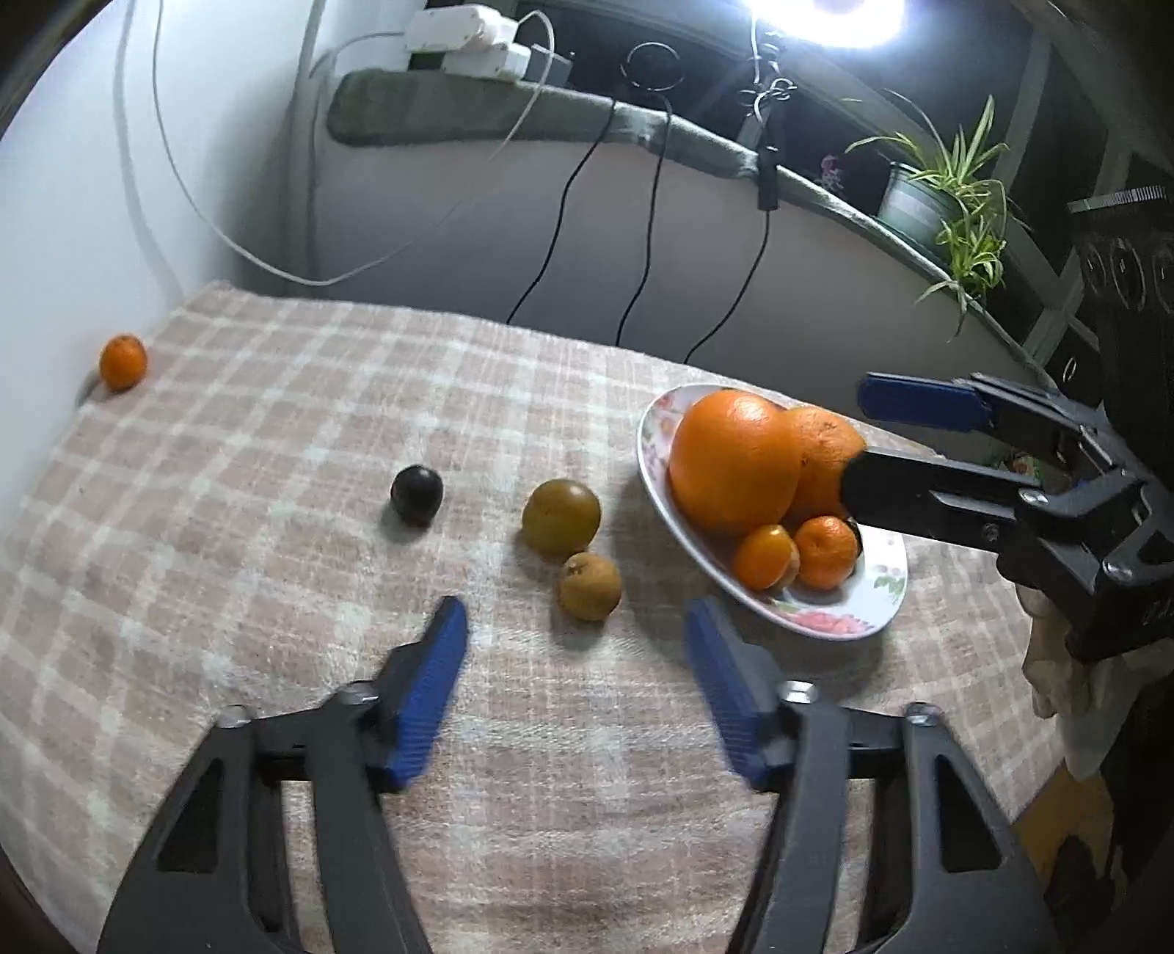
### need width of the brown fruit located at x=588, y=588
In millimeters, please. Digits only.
24

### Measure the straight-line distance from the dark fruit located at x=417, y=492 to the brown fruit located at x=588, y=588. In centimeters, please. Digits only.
8.1

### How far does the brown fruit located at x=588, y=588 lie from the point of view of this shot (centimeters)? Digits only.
16.9

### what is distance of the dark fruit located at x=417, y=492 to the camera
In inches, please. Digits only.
7.2

